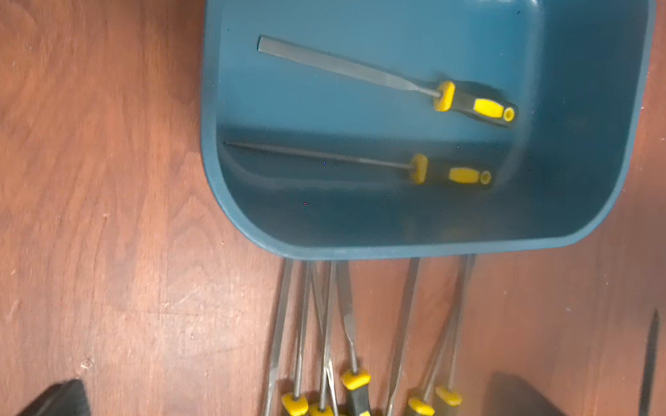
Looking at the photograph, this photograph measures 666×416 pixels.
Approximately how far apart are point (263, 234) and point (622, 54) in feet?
0.759

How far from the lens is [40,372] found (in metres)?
0.210

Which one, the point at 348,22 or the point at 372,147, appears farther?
the point at 372,147

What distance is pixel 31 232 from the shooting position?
0.192m

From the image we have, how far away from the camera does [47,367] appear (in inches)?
8.30

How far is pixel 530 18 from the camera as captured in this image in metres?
0.289

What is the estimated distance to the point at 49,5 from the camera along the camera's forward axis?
171 mm

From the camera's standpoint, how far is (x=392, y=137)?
265 millimetres

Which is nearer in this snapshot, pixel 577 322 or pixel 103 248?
pixel 103 248

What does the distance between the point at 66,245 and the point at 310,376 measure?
0.162 meters

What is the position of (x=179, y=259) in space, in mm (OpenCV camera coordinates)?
(-83, 25, 228)

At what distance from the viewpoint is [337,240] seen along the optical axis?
0.197 m

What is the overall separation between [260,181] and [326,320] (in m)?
0.093

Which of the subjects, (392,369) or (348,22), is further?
(392,369)

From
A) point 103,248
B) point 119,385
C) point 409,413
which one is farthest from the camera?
point 409,413

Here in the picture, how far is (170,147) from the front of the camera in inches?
8.31

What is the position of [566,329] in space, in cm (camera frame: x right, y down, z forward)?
(18.8, 8.9, 39.1)

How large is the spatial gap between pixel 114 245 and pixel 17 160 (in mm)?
58

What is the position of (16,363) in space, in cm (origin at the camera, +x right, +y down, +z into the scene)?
(-15.3, 6.9, 20.4)

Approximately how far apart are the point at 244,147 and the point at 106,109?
0.070 meters

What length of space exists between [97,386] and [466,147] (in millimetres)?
251

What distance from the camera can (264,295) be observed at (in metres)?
0.257

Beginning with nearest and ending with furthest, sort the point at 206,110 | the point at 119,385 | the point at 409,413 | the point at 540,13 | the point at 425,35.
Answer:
1. the point at 206,110
2. the point at 119,385
3. the point at 425,35
4. the point at 540,13
5. the point at 409,413
